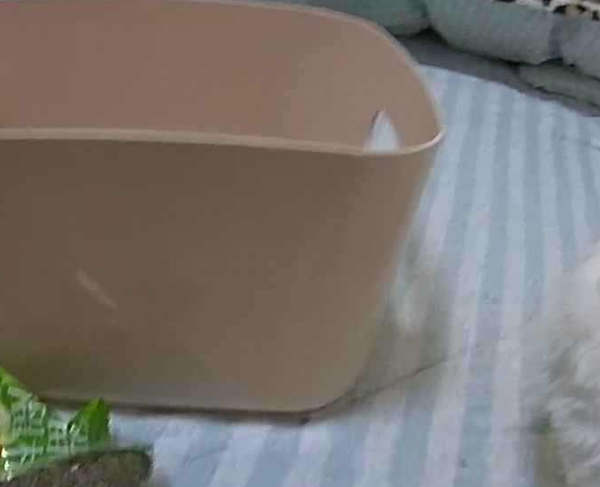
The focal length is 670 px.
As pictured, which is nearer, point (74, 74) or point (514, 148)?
point (74, 74)

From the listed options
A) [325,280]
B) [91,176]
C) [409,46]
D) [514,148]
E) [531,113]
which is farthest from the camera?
[409,46]

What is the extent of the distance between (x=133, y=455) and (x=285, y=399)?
0.212 ft

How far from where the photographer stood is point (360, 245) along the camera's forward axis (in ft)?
0.670

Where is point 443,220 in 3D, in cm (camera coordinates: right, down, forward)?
(8.5, -1.5, 39.3)

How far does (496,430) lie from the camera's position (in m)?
0.256

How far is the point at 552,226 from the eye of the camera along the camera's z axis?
1.361ft

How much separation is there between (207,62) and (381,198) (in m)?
0.197

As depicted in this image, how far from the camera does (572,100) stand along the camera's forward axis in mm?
659

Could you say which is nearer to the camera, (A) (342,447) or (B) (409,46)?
(A) (342,447)

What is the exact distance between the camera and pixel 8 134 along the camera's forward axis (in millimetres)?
167

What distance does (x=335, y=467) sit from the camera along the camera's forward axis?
9.12 inches

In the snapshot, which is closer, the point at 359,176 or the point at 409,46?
the point at 359,176

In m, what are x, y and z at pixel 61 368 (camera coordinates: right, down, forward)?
(-0.083, 0.042, 0.220)

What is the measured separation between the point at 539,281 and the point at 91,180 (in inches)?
10.36

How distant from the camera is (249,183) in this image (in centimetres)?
18.4

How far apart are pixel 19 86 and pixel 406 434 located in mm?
278

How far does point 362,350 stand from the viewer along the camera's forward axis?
24.3cm

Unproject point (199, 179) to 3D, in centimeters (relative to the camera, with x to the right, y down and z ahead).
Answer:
(-2.7, -1.8, 18.2)

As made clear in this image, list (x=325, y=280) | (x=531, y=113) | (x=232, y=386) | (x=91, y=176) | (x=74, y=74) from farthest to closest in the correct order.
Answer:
(x=531, y=113), (x=74, y=74), (x=232, y=386), (x=325, y=280), (x=91, y=176)

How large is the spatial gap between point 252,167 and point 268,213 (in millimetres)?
16

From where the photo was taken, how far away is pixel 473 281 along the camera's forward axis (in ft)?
1.126

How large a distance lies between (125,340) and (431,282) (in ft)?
0.570
